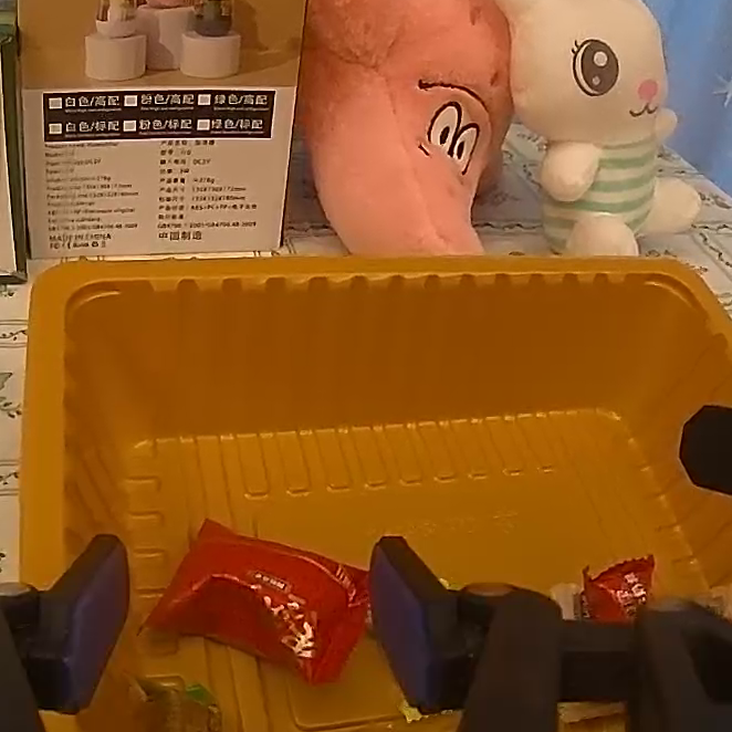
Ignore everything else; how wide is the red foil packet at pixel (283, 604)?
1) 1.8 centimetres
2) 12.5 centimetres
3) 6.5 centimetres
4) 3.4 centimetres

4)

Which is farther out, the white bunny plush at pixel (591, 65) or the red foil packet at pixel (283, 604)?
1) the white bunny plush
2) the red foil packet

1)

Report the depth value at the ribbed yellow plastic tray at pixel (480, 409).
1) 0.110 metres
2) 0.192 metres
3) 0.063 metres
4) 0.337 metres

4)

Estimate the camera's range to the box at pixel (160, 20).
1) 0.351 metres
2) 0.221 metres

1)

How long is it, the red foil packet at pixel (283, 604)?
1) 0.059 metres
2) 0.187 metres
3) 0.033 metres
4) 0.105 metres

1)

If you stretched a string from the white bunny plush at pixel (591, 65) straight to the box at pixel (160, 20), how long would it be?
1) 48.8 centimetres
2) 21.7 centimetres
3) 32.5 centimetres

2)

